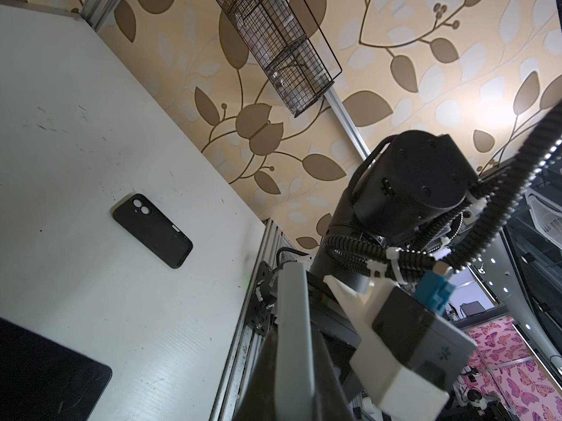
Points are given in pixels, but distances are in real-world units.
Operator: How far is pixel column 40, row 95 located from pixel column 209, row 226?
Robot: 0.375 m
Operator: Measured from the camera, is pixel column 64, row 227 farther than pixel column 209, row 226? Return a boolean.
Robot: false
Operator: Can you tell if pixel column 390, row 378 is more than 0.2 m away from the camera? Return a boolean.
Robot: false
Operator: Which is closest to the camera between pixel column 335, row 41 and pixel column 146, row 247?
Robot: pixel column 146, row 247
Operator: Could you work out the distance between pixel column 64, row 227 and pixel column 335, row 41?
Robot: 0.687 m
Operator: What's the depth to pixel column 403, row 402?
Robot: 0.093 m
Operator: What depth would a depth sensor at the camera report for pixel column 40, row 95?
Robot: 0.436 m
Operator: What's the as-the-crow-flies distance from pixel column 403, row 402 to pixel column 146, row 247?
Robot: 0.468 m
